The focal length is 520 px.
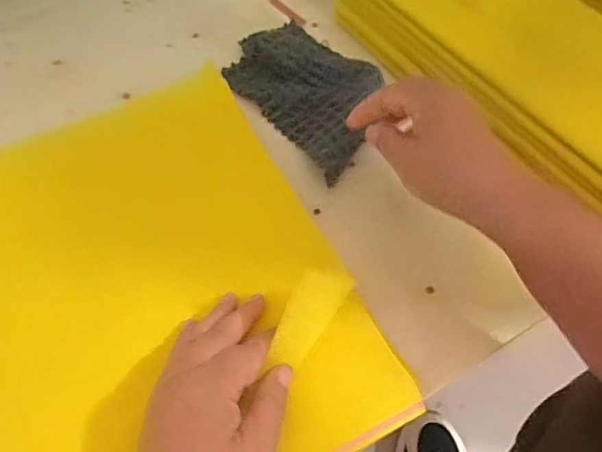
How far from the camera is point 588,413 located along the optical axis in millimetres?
331

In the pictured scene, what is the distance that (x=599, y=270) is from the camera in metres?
0.27

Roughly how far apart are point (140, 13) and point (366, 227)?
14.34 inches

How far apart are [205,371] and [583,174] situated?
307mm

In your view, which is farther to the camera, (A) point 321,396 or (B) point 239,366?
(A) point 321,396

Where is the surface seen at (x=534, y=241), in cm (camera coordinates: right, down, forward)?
(12.9, 0.9, 28.7)

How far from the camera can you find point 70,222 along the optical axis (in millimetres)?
404

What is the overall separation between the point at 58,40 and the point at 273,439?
0.47m

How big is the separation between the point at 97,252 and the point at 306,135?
0.20 m

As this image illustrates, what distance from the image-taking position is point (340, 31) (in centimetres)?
55.4

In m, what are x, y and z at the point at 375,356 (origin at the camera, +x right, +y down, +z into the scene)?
(0.046, 0.082, 0.325)

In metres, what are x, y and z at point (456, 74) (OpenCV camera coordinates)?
(0.134, -0.131, 0.450)

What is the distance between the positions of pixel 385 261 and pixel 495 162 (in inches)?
5.31

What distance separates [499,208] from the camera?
0.30 meters

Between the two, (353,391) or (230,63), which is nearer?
(353,391)

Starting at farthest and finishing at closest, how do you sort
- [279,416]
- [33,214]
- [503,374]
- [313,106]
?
[503,374] → [313,106] → [33,214] → [279,416]

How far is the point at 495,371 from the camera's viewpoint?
0.74 meters

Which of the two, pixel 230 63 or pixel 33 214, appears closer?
pixel 33 214

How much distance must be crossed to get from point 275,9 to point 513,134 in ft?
0.99

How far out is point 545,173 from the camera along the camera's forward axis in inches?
16.10

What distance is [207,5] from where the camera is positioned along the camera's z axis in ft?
1.91

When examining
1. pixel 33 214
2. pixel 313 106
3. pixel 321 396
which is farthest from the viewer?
pixel 313 106

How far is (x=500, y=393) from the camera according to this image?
736 mm
